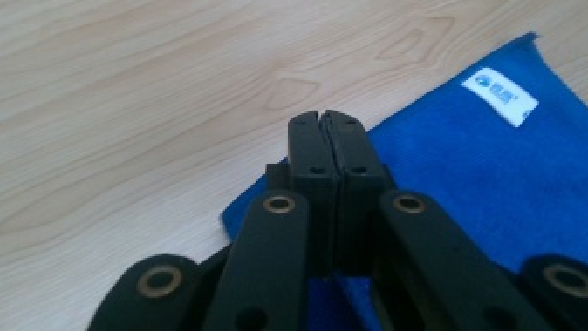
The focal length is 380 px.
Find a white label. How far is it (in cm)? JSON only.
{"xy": [512, 101], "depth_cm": 20.0}
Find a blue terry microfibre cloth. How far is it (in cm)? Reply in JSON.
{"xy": [540, 185], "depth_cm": 18.0}
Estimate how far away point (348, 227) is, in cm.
8.1
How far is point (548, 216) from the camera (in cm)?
17.3
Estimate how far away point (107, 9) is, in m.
0.20
